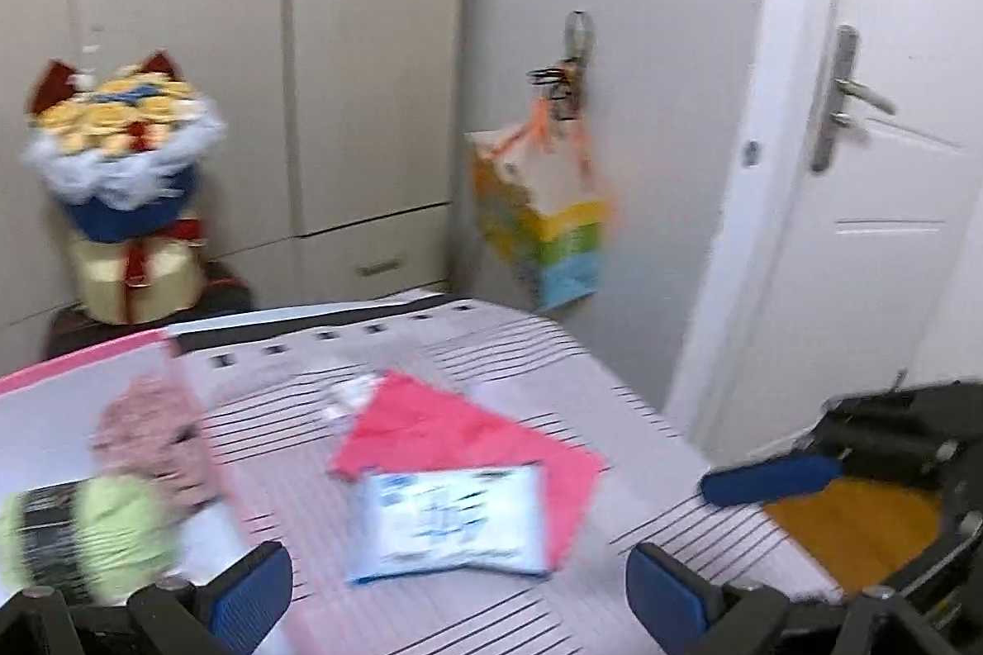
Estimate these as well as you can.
Q: If a zoomed-in crop is centered on the red envelope and I want it on the yarn ball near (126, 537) instead, which way do I slide the crop, left or right?
A: left
Q: Which is horizontally closer to the right edge of the image, the pale blue wipes pack or the yarn ball?
A: the pale blue wipes pack
Q: If someone wrongly assumed the red envelope and the yarn ball were equally far from the camera, would they underestimate or overestimate how big the red envelope is compared with the yarn ball?
A: underestimate
